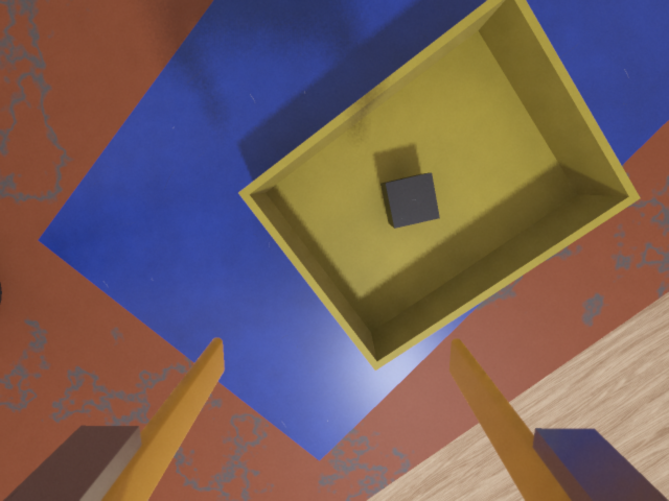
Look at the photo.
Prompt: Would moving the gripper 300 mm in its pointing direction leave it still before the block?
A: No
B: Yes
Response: A: No

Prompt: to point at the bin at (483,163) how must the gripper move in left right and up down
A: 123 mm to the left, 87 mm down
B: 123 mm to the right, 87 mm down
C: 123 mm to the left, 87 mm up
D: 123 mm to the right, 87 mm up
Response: D: 123 mm to the right, 87 mm up

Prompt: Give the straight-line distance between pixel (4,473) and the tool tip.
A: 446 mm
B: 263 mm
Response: A: 446 mm

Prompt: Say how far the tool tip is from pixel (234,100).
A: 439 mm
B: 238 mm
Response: B: 238 mm

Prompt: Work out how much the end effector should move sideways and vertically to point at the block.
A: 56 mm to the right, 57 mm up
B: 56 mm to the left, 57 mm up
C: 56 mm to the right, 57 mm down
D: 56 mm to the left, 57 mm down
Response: A: 56 mm to the right, 57 mm up

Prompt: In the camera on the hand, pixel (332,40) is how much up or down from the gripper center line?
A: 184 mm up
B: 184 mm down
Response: A: 184 mm up

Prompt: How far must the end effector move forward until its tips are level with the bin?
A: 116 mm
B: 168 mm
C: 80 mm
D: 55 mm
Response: B: 168 mm

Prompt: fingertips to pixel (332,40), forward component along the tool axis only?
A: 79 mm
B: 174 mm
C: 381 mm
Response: B: 174 mm

